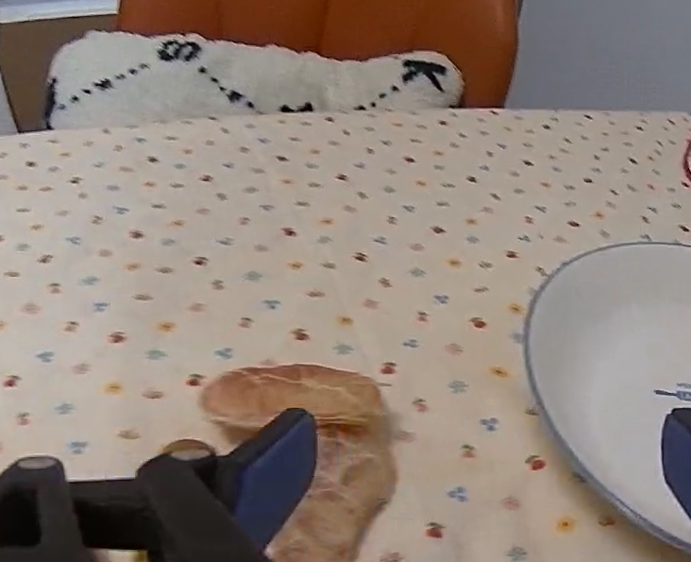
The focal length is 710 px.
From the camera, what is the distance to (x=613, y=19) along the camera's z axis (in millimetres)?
1397

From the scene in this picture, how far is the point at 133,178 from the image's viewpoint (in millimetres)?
437

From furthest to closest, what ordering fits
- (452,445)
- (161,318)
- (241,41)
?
(241,41)
(161,318)
(452,445)

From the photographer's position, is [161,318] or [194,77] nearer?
[161,318]

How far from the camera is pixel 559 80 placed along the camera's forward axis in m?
1.641

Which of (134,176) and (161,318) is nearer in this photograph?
(161,318)

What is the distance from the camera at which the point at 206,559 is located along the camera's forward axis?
0.077m

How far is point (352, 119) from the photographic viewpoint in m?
0.528

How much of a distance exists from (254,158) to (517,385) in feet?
0.802

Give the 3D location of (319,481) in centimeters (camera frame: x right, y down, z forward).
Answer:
(-1.1, 7.3, 25.3)

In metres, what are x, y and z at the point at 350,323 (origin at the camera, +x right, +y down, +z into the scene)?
(0.002, 0.021, 0.345)

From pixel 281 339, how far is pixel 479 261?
0.418 feet

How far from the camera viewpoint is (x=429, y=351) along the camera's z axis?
0.332 meters

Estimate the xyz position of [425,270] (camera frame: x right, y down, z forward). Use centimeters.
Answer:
(4.3, -0.6, 38.3)

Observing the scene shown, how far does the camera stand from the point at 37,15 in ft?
4.696

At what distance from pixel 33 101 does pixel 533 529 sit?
5.196ft

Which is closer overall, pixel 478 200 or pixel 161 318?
pixel 161 318

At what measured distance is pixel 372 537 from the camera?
25.1 cm

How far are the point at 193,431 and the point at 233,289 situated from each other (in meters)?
0.093

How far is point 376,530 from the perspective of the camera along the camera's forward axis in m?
0.255

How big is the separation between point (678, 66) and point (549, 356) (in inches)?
46.38

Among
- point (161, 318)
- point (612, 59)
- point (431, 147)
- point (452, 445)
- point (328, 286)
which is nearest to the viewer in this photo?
point (452, 445)

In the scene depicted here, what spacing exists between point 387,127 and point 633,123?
228mm
